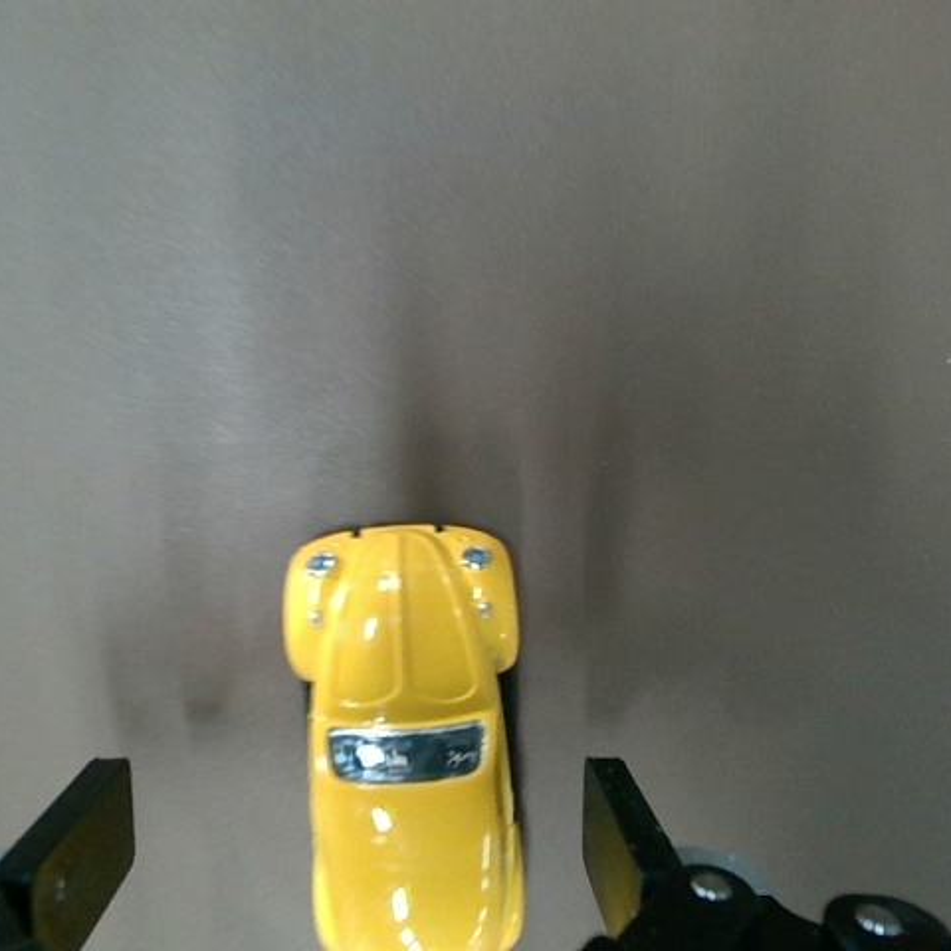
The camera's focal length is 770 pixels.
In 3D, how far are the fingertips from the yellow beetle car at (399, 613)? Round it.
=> ~4 cm
